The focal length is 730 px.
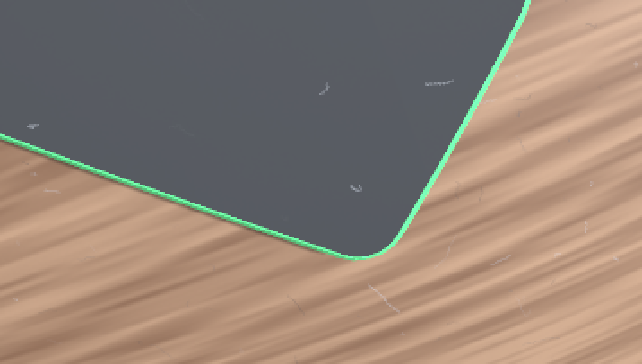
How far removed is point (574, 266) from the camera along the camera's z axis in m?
0.177

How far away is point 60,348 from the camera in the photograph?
171 mm

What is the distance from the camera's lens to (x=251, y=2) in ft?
0.420

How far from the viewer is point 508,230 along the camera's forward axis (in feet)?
0.555

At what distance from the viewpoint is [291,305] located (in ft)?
0.563

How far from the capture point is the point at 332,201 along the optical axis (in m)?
0.150
